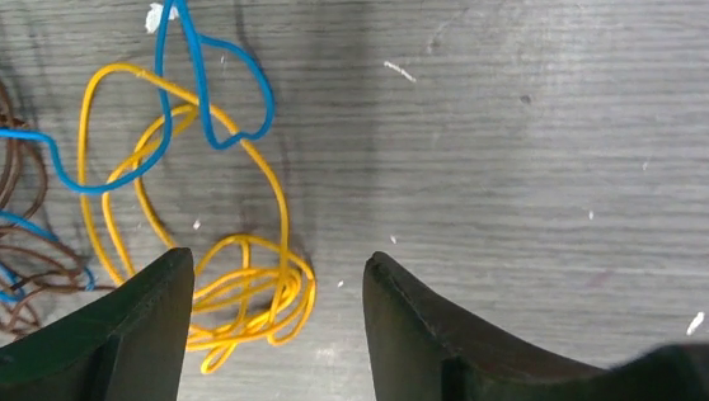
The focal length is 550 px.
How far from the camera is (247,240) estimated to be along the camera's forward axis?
0.169 meters

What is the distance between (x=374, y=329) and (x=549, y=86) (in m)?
0.078

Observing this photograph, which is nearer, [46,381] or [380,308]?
[46,381]

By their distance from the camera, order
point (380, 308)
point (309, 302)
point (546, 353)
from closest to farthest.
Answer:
point (546, 353) < point (380, 308) < point (309, 302)

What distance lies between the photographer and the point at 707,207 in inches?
6.54

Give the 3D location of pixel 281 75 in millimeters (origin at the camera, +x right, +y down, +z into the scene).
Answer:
(-20, -34, 147)

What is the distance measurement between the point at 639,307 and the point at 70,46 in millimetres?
186

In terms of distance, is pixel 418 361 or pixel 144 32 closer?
pixel 418 361

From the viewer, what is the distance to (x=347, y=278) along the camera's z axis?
0.177 metres

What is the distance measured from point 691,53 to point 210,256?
0.142 metres

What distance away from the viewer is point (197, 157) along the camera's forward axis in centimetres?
15.7

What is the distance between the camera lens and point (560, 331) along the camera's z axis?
0.187 meters

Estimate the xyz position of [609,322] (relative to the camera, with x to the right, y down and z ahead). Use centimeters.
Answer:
(8.0, 3.9, 18.5)

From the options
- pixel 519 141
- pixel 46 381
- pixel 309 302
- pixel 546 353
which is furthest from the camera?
pixel 309 302

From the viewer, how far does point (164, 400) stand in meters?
0.112

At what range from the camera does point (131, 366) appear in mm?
87

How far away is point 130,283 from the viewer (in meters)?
0.111

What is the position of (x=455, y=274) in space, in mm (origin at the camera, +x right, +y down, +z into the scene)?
(31, 23, 176)

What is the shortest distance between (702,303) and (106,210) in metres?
0.185

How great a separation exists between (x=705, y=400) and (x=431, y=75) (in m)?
0.120

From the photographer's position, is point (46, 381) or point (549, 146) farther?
point (549, 146)

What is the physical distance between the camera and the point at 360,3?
139 mm

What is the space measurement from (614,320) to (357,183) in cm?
9.4
